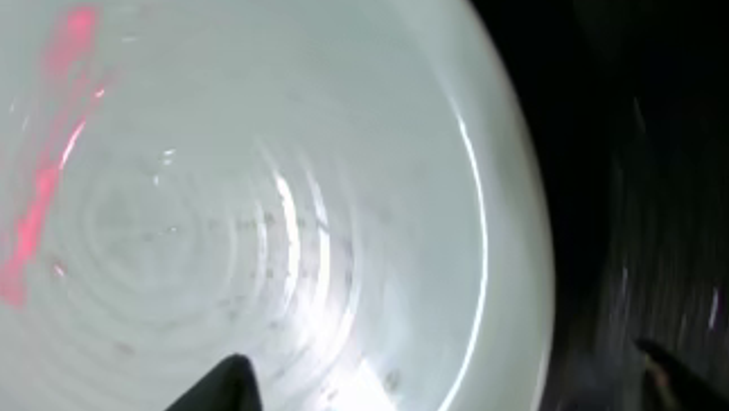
So how far away from us is the surface at (226, 75) in this picture? Answer: 15.5 cm
Could you tell me how far apart the surface at (226, 75) and the surface at (429, 260) really are? Answer: 5.7 cm
Could you tell me how far apart the surface at (192, 344) and the surface at (238, 138) really are? Answer: 5.1 cm
Measure how far the surface at (418, 208) and the surface at (635, 344) are from each other. Answer: 4.9 cm
Camera distance of the surface at (635, 344)? Answer: 14.1 cm
Which has the larger depth value, the surface at (429, 260) or the surface at (192, 344)? Answer: The surface at (192, 344)
From the camera, how far is the surface at (418, 208)? Answer: 14.6 cm
